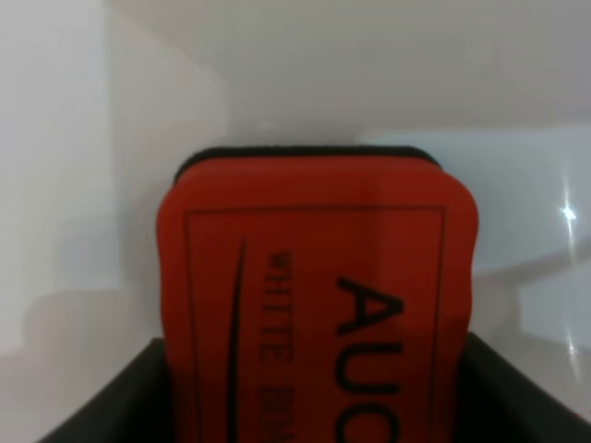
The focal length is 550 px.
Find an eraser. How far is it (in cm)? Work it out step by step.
Location: (314, 295)
Endpoints: (162, 295), (471, 295)
Apparent size = 471 - 162 = 309 px
Physical size ≈ 5.0 cm
Depth = focal length × physical size / apparent size = 550 × 5.0 / 309 = 8.9 cm
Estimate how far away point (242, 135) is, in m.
0.12
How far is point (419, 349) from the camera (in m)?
0.09
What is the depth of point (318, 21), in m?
0.11
